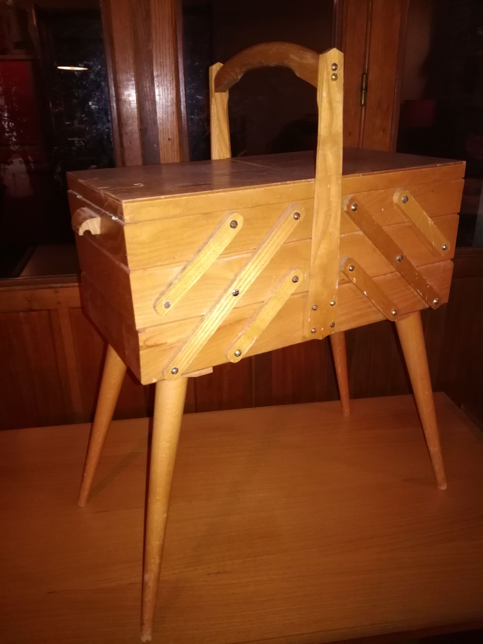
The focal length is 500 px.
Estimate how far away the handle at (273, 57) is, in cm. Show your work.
Edge pixels: (219, 69), (318, 63)
Physical span ≈ 11.5 cm
Span in the image = √((318 - 219)² + (69 - 63)²) = 99 px
Distance from the camera = focal length × physical span / span in the image = 500 × 11.5 / 99 = 58.1 cm
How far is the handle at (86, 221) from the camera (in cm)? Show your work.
Edge pixels: (71, 220), (101, 220)
Physical span ≈ 3.2 cm
Span in the image = 101 - 71 = 30 px
Distance from the camera = focal length × physical span / span in the image = 500 × 3.2 / 30 = 53.3 cm
